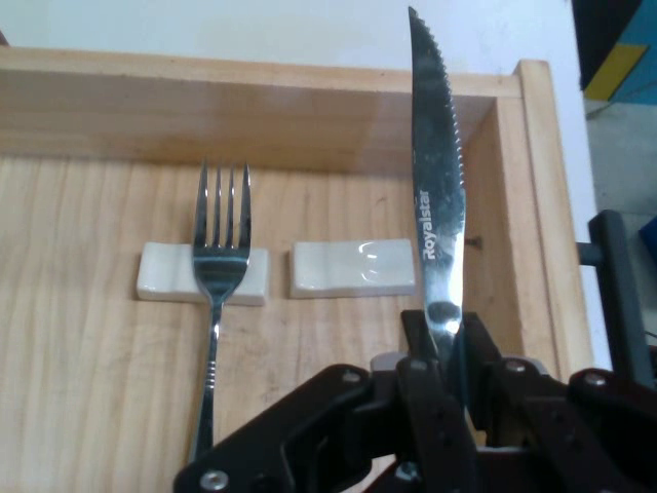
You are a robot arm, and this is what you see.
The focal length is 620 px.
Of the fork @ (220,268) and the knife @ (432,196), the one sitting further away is the fork.
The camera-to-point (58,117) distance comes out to 35.2 centimeters.
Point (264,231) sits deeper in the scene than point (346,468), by 24.9 centimeters.
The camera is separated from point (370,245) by 36.7 centimeters.
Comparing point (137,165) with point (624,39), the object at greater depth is point (624,39).
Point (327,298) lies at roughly 36.9 centimeters from the camera.
